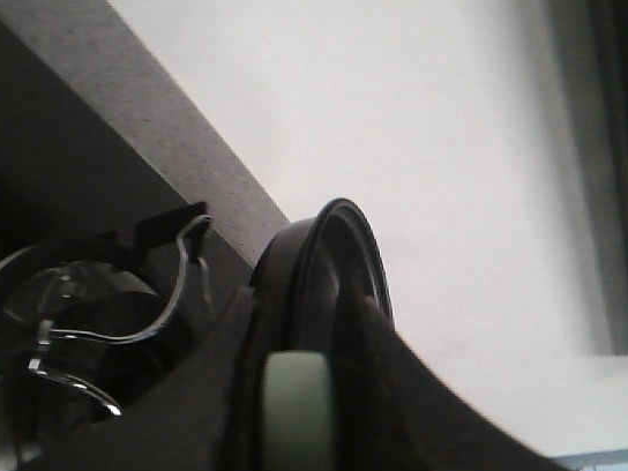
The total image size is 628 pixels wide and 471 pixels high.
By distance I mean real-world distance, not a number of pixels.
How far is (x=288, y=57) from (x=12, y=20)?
0.192 meters

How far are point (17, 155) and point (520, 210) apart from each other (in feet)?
1.486

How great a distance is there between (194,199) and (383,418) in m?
0.385

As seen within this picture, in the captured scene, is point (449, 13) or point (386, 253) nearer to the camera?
point (449, 13)

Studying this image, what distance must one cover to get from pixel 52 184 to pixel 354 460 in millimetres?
277

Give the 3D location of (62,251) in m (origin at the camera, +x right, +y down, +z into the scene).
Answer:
(-0.118, 0.007, 0.267)

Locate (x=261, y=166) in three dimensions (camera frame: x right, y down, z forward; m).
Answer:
(-0.050, -0.066, 0.539)

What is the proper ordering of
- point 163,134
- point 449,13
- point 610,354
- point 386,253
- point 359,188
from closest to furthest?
point 449,13 < point 163,134 < point 359,188 < point 386,253 < point 610,354

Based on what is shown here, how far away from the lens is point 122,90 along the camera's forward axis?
0.395 metres

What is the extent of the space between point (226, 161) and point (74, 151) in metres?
0.191

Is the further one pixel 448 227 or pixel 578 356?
pixel 578 356

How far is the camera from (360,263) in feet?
0.880

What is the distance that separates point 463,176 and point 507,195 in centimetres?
5.4

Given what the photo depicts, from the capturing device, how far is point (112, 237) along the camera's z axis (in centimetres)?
34.8

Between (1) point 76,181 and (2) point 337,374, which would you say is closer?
(2) point 337,374

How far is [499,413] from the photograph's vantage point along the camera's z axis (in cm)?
98.4

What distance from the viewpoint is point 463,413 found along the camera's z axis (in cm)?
7.7

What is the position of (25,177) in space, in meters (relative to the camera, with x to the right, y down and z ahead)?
(-0.151, -0.031, 0.297)

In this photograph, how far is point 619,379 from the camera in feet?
2.793

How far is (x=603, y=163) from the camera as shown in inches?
20.10

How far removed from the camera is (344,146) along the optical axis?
50.9 centimetres

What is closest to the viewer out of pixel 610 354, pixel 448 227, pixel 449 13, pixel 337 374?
pixel 337 374

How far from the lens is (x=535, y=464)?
0.065 meters
